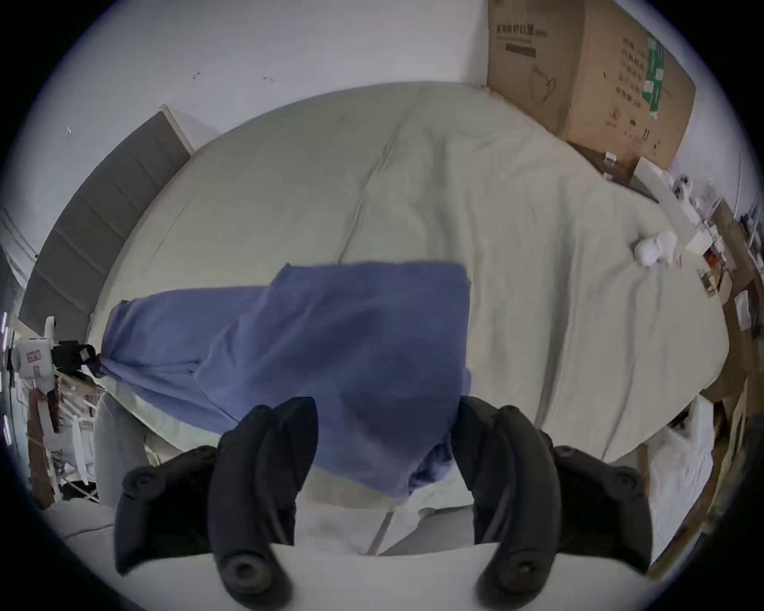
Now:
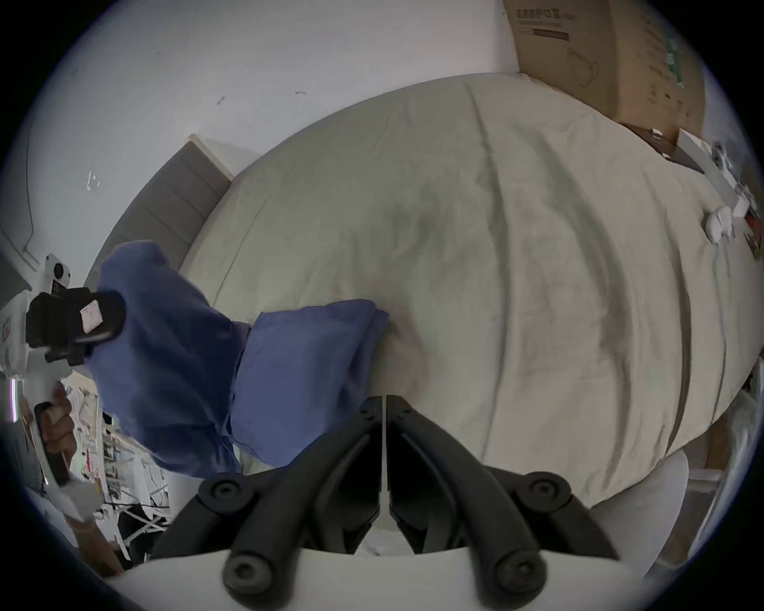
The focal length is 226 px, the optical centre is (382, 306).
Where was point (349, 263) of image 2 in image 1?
[235, 247]
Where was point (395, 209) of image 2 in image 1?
[282, 203]
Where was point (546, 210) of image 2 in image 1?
[405, 209]
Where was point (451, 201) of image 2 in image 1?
[326, 198]
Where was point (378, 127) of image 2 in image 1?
[315, 122]
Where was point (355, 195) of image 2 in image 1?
[262, 187]
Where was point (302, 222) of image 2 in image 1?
[219, 208]
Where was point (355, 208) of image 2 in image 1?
[257, 199]
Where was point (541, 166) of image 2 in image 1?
[430, 168]
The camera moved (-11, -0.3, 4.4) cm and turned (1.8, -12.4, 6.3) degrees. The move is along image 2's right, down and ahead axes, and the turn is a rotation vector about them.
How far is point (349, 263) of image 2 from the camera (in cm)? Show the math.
Same point in image 1: (235, 247)
Lens distortion: too large to triangulate
Depth ≈ 25.9 cm
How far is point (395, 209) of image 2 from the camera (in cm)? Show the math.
Same point in image 1: (282, 203)
Lens distortion: too large to triangulate
Depth ≈ 27.1 cm
